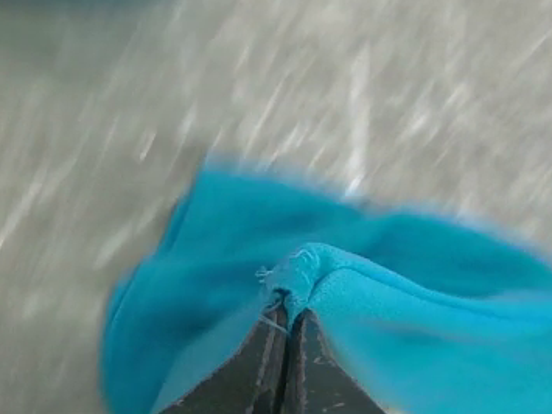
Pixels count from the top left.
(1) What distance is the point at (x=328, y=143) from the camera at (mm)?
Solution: 407 mm
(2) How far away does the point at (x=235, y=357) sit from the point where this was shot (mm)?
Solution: 108 mm
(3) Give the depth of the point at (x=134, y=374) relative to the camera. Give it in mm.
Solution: 318 mm
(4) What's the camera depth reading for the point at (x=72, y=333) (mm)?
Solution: 311 mm
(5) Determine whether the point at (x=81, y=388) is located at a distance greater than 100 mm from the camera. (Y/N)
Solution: Y
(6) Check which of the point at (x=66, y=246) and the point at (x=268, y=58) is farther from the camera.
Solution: the point at (x=268, y=58)
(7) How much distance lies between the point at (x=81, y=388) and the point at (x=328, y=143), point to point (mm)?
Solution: 213 mm
